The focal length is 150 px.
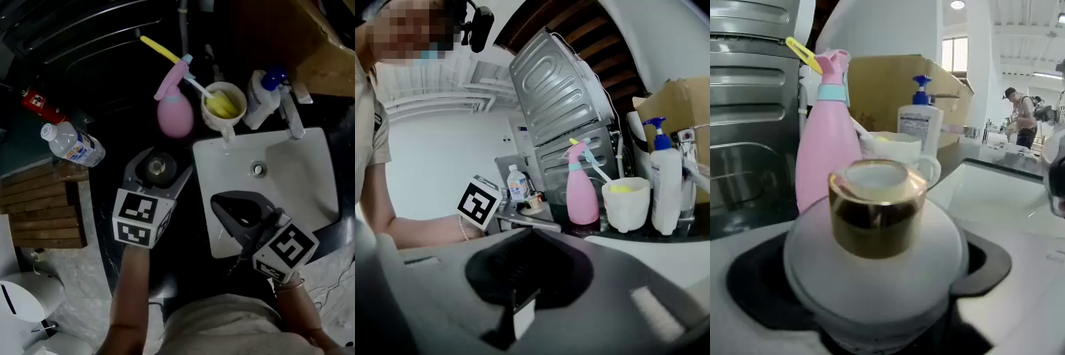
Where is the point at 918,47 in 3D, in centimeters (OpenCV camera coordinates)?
(23.1, -85.9, 78.9)

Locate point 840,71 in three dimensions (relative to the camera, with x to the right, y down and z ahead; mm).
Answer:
(-49, -110, 131)

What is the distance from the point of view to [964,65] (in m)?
3.49

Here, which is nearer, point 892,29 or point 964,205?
point 964,205

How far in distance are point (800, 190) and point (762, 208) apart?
0.37 m

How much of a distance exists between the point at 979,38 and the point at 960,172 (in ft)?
5.57

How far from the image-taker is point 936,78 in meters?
0.36

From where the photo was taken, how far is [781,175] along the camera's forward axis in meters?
0.40

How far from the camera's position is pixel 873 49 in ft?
3.28

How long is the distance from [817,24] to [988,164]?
6.929ft

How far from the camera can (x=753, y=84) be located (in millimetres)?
250

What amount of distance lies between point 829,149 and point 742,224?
16.53 inches

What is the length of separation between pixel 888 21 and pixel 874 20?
178mm

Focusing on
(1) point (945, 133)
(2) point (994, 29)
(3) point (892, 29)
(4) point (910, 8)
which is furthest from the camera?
(2) point (994, 29)

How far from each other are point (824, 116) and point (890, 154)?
4.03 inches

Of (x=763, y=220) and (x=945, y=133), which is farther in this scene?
(x=945, y=133)

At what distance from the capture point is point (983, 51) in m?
1.11

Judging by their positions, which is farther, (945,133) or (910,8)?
(910,8)

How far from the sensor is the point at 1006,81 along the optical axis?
369.4 cm

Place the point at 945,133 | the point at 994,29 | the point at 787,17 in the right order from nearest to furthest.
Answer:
the point at 787,17
the point at 945,133
the point at 994,29

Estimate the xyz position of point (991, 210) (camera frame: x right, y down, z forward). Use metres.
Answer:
(0.301, 0.106, 0.413)

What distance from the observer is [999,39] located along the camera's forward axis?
82.29 inches

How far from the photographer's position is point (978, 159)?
50.5 cm
